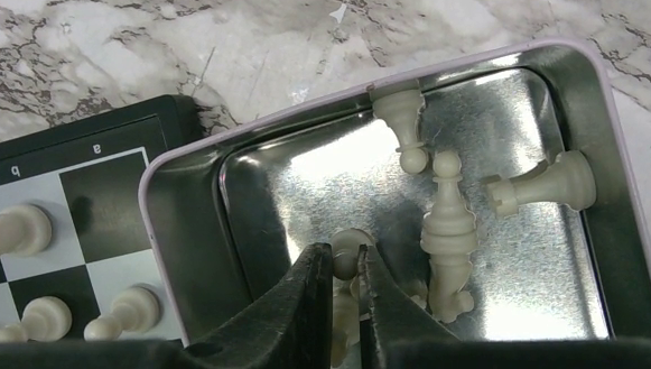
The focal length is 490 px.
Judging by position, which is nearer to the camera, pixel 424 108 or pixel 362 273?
pixel 362 273

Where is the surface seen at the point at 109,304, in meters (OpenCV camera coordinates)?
(-0.073, 0.041, 0.171)

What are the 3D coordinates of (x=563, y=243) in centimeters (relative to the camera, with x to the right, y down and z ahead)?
(7.6, 1.9, 14.9)

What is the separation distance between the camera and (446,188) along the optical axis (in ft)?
0.476

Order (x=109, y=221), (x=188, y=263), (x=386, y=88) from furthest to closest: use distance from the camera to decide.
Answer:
(x=109, y=221), (x=188, y=263), (x=386, y=88)

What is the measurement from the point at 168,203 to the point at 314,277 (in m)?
0.050

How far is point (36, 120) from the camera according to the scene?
0.188 meters

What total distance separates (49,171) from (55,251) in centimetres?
2.8

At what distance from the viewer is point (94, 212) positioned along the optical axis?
167mm

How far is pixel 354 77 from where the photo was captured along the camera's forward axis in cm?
16.1

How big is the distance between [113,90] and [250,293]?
0.087m

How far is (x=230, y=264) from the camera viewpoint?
6.65 inches

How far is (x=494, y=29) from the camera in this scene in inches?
5.90

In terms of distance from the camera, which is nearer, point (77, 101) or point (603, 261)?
point (603, 261)

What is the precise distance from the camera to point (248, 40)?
167 millimetres

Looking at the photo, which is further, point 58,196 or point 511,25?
point 58,196

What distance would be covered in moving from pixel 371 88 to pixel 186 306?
0.254 ft

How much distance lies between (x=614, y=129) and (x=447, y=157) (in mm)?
51

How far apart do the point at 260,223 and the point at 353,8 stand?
3.09 inches

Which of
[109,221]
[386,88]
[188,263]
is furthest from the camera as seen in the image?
[109,221]

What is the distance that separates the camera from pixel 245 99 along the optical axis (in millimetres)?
170

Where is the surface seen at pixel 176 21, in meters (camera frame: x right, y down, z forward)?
(-0.051, -0.056, 0.172)

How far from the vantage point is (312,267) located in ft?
0.389
